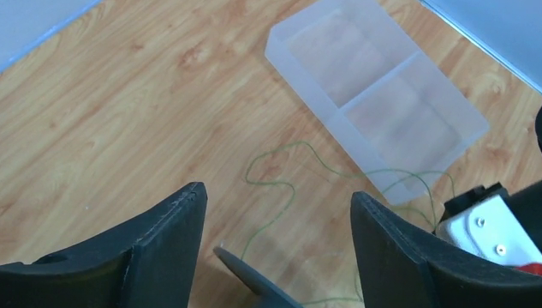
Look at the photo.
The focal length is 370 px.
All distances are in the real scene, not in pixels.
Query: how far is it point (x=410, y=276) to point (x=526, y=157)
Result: approx. 0.614 metres
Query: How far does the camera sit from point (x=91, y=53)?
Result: approx. 0.494 metres
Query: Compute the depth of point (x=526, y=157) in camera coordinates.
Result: approx. 0.568 metres
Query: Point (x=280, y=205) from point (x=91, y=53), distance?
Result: approx. 0.323 metres
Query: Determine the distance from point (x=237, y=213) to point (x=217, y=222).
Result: approx. 0.027 metres
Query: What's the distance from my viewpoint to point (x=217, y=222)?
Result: approx. 0.456 metres
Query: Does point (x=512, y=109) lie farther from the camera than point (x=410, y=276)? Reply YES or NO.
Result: YES
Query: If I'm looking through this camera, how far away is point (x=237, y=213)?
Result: approx. 0.464 metres
